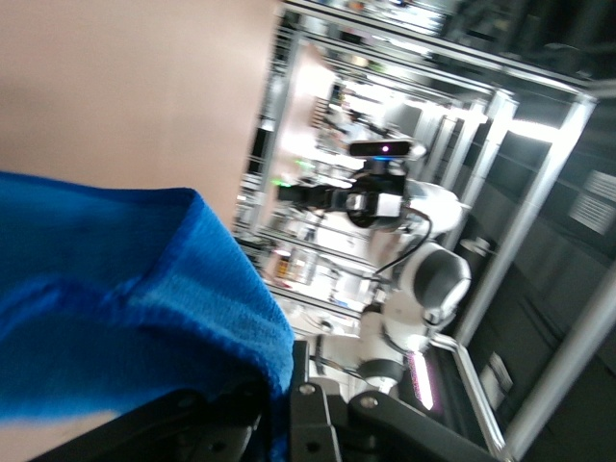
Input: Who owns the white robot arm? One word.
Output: Unknown
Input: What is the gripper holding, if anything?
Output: A blue cloth
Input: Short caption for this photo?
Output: Robot workspace seen from a gripper camera
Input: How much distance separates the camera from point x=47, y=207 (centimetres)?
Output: 17.5 cm
